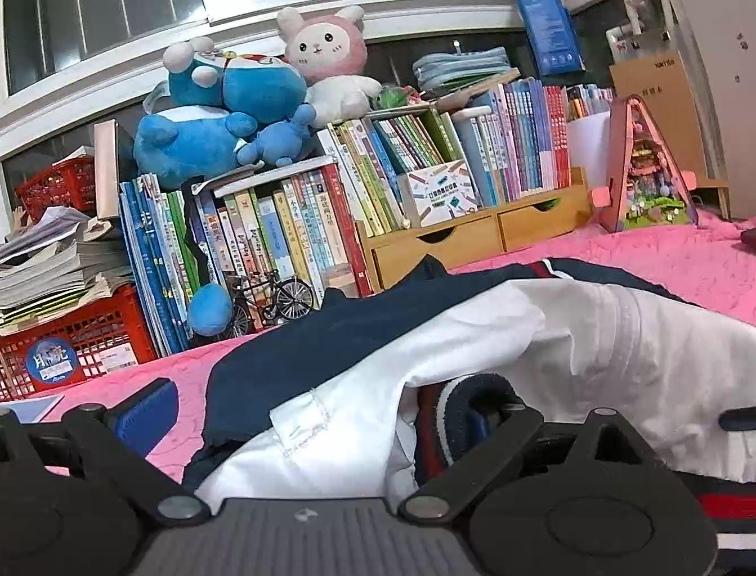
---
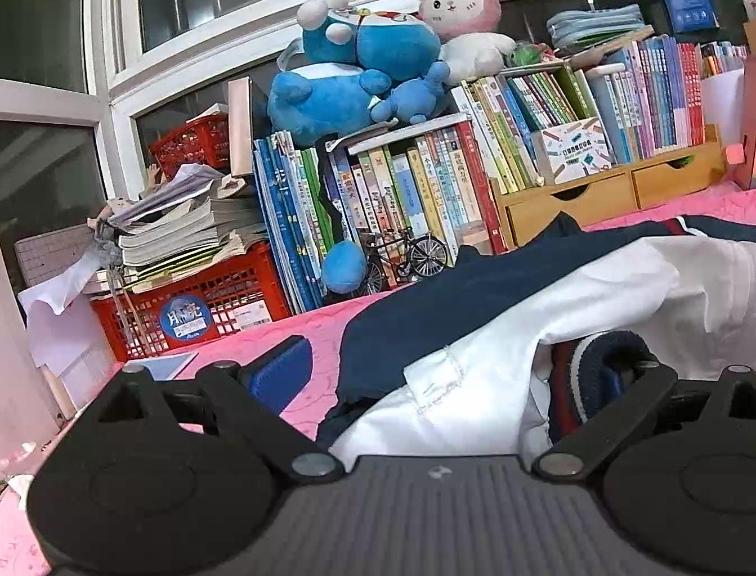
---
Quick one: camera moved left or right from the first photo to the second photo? left
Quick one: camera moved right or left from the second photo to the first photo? right
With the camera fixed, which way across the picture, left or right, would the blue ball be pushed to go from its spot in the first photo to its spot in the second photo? right
